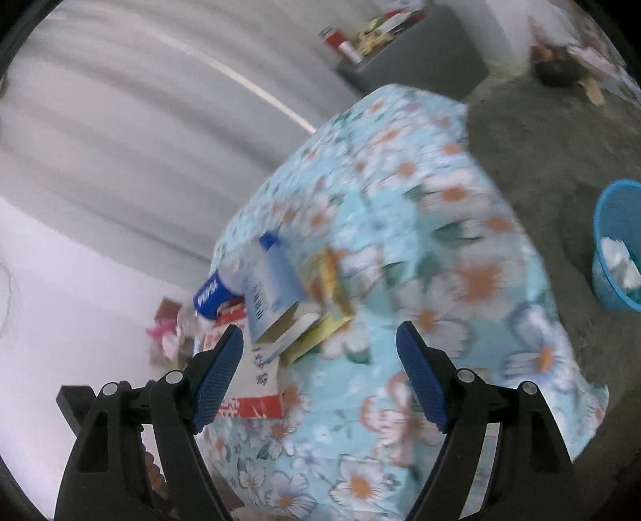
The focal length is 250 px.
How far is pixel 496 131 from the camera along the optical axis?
0.619m

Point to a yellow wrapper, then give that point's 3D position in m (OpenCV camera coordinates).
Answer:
(329, 293), at (0.009, 0.026, 0.229)

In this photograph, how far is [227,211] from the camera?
4.313 feet

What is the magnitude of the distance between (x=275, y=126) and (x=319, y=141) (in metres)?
0.726

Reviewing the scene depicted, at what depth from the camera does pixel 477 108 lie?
698 millimetres

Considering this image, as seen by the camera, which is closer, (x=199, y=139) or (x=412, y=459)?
(x=412, y=459)

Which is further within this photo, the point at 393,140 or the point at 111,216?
the point at 111,216

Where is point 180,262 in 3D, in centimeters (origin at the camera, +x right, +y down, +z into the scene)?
(-85.9, -1.7, 137.0)

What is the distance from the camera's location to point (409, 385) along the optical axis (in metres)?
0.160

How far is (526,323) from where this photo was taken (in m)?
0.117

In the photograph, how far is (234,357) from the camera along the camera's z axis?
0.101 metres

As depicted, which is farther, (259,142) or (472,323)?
(259,142)

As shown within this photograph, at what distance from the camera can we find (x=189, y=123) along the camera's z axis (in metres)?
0.897

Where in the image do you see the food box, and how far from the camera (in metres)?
[248, 385], 0.274 metres

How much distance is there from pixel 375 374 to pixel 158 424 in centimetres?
16.7

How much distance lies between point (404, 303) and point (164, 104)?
1239 millimetres

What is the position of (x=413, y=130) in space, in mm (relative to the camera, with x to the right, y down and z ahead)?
(117, -168, 259)

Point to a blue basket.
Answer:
[619,249]

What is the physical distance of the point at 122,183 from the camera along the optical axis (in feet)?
3.224

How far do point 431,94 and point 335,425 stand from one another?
0.570 m
